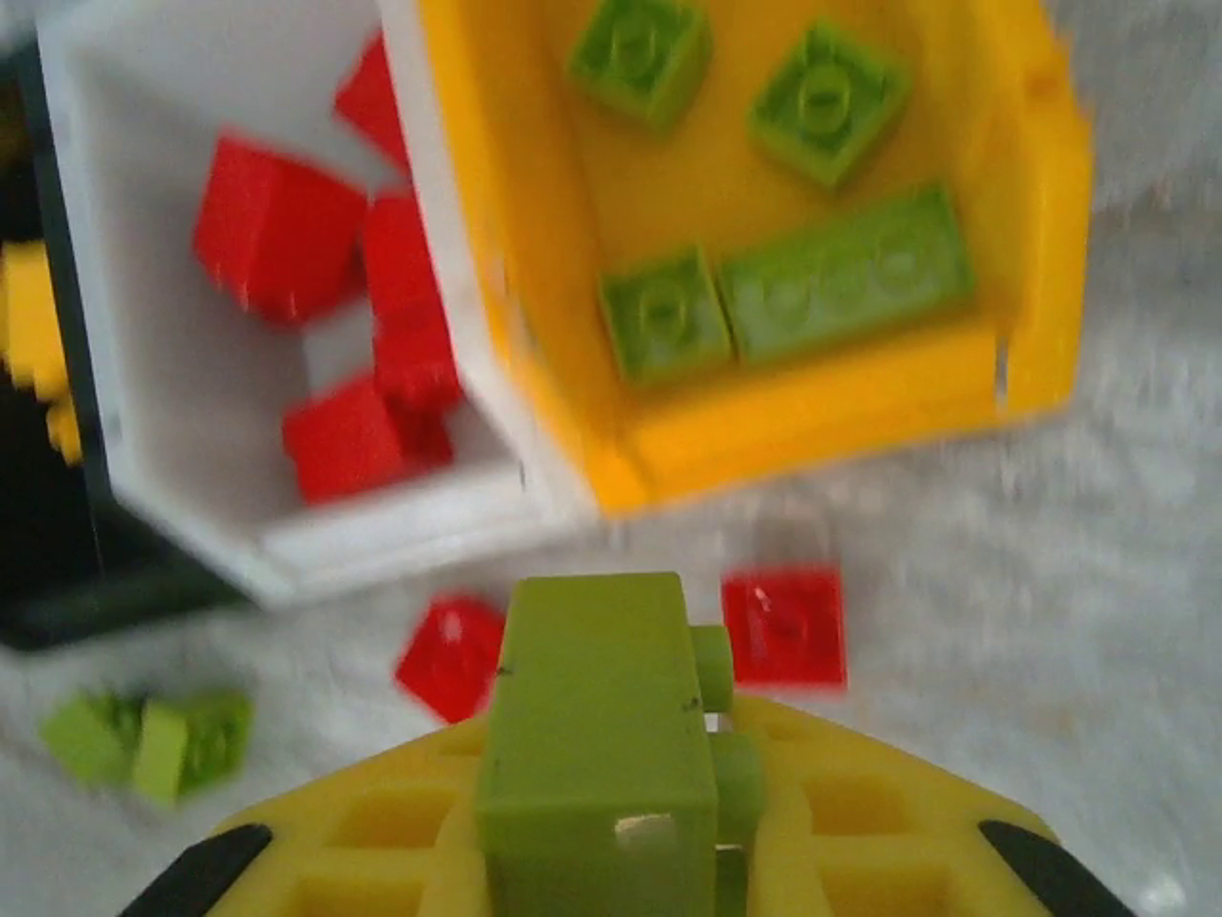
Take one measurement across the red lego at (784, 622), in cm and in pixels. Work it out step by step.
Actual size ≈ 3.1 cm
Opposite edges: (784, 570), (784, 684)
Size in pixels = 684 − 570 = 114 px
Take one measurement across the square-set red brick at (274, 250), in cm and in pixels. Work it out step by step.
Actual size ≈ 4.5 cm
Opposite edges: (251, 309), (309, 166)
Size in pixels = √((309 − 251)² + (309 − 166)²) = 154 px
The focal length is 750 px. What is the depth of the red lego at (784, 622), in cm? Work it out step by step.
Distance = focal length × actual size ÷ size in pixels = 750 × 3.1 ÷ 114 = 20.4 cm
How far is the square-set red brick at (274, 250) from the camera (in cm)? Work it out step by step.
Distance = focal length × actual size ÷ size in pixels = 750 × 4.5 ÷ 154 = 21.9 cm
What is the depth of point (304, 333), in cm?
27.4
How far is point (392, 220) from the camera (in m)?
0.228
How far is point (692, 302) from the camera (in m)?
0.210
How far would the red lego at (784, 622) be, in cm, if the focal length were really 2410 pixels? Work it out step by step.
Distance = focal length × actual size ÷ size in pixels = 2410 × 3.1 ÷ 114 = 65.5 cm
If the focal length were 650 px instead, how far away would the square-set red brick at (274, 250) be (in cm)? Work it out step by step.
Distance = focal length × actual size ÷ size in pixels = 650 × 4.5 ÷ 154 = 19.0 cm
